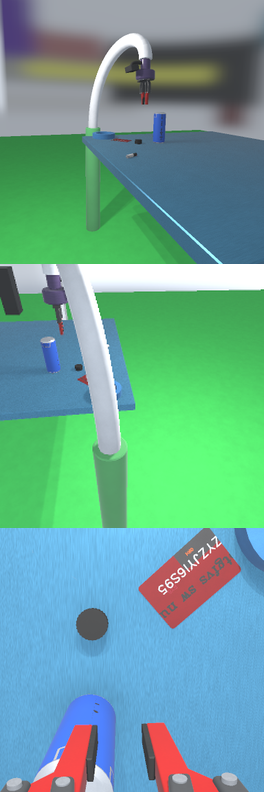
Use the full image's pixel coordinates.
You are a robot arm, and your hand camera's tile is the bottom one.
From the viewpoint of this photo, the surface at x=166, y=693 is 31 centimeters away.
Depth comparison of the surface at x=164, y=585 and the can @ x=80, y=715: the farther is the surface at x=164, y=585.
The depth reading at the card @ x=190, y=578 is 29 centimeters.
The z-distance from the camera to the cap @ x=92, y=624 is 28 centimeters.
